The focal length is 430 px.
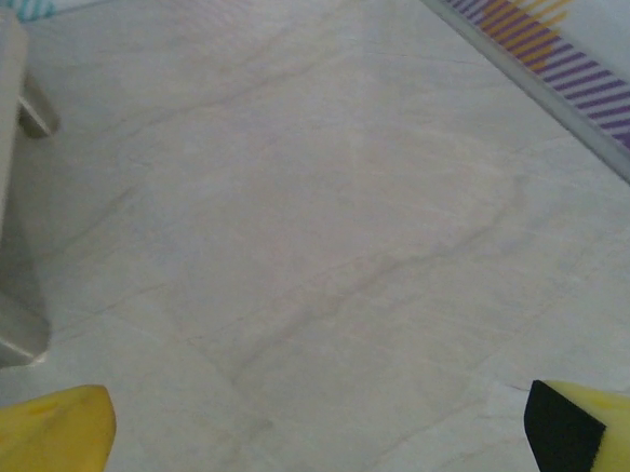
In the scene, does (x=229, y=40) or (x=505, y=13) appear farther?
(x=505, y=13)

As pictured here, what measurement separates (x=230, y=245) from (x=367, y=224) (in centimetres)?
6.8

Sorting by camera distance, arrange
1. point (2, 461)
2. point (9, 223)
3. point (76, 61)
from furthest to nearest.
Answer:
point (76, 61) → point (9, 223) → point (2, 461)

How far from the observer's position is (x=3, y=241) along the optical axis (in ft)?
0.719

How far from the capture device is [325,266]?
195 mm

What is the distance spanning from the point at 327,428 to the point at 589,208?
0.161 m

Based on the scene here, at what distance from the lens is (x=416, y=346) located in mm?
170

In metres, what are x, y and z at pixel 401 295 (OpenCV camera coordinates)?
(0.037, 0.026, 0.184)

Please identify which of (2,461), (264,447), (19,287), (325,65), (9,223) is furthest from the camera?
(325,65)

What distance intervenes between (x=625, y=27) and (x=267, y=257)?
0.269 m

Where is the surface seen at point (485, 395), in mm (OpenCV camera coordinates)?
(64, 60, 157)

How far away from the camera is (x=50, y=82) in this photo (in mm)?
305

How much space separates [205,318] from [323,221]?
0.072 m

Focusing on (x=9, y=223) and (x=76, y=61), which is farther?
(x=76, y=61)

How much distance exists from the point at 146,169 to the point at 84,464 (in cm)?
18.9

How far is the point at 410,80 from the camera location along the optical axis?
0.274m

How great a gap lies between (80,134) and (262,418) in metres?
0.215

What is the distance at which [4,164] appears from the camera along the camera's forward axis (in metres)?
0.174

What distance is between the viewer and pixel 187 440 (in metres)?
0.155

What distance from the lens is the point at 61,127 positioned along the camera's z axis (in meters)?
0.273

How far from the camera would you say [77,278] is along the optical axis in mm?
202

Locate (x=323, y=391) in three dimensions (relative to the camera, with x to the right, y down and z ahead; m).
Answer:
(0.003, 0.060, 0.162)

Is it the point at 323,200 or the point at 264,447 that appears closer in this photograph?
the point at 264,447
